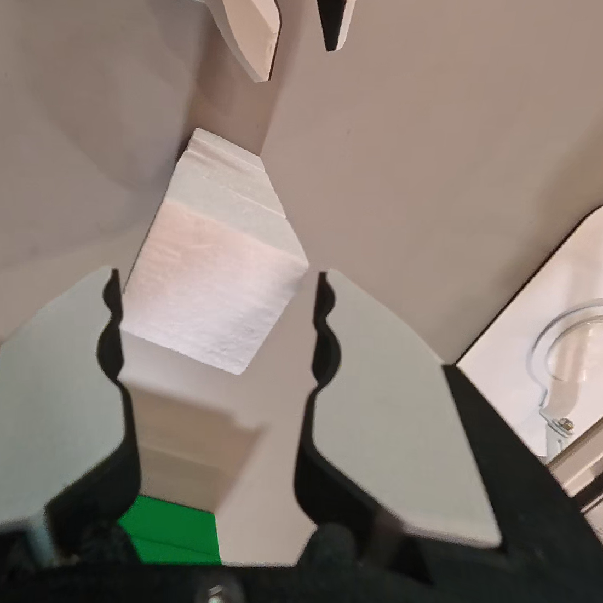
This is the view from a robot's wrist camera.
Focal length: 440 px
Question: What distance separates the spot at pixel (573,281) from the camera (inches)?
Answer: 15.8 in

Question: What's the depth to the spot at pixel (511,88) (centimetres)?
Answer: 32.3 cm

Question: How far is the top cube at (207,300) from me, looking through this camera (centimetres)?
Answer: 13.9 cm

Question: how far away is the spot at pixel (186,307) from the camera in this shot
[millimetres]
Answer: 139 mm

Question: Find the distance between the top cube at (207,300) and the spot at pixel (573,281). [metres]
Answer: 0.356 m

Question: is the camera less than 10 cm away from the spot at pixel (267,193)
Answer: nope

